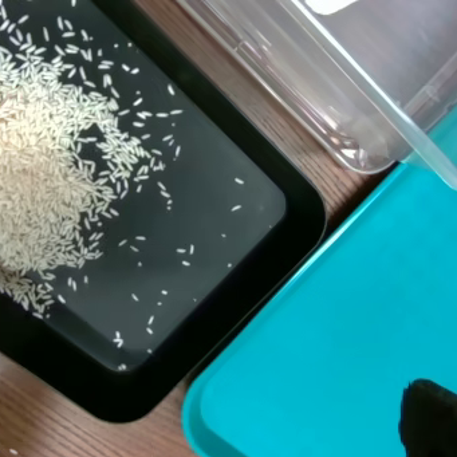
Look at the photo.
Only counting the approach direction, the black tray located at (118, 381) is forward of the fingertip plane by 15.2 centimeters.
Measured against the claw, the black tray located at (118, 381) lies left.
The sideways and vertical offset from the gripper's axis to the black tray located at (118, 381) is 5.2 centimeters to the left and 14.2 centimeters down.
